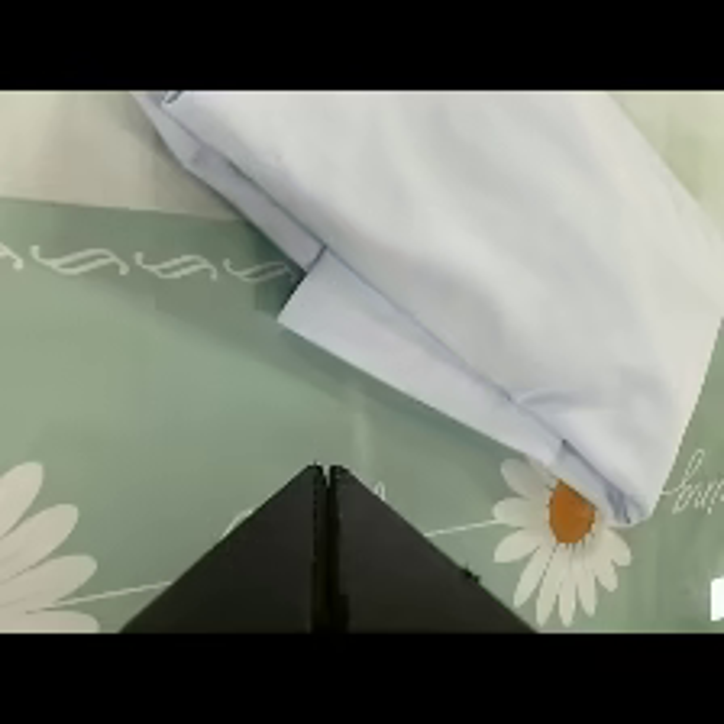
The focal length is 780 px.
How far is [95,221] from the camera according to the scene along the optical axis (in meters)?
0.256

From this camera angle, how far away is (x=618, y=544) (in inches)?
16.69

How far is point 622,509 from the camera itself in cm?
40.9

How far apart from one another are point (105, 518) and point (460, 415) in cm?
15.8

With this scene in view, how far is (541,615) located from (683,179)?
0.252 m

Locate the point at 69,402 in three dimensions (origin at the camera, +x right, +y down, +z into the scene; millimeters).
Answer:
(-88, 9, 254)

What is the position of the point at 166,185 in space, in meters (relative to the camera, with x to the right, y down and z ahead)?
(-0.059, -0.065, 0.269)

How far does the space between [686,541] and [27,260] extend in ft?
1.314

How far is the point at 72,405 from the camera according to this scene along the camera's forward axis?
0.836 feet

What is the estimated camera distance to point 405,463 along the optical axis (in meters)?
0.336

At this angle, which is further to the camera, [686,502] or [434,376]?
[686,502]

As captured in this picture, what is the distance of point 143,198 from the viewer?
0.868 ft

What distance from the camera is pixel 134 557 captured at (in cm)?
26.9

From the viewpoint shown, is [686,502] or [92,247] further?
[686,502]

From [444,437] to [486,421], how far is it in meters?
0.021

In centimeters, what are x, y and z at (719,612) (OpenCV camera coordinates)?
(24.1, 15.0, 49.0)

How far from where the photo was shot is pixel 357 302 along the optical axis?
12.21 inches

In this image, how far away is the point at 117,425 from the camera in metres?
0.264

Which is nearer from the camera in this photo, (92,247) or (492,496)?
(92,247)

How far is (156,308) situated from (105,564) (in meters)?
0.089

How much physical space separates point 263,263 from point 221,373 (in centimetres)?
4.5
